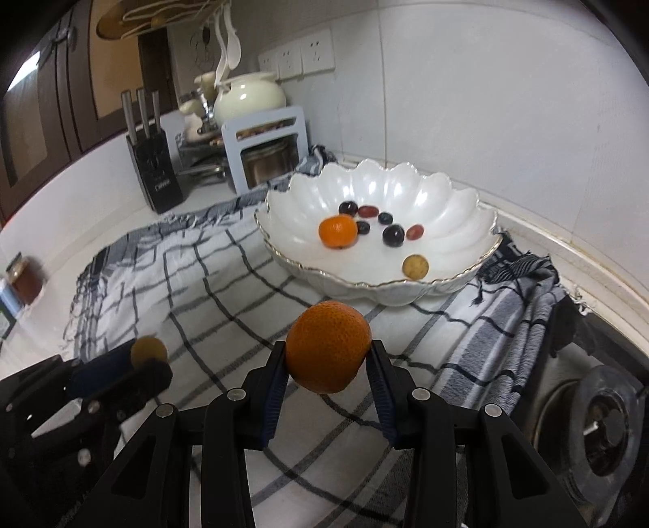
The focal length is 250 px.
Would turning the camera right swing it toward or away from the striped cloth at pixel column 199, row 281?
away from
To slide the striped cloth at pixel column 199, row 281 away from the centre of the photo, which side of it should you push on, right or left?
right
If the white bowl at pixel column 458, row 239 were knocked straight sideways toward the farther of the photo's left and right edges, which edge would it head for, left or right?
left
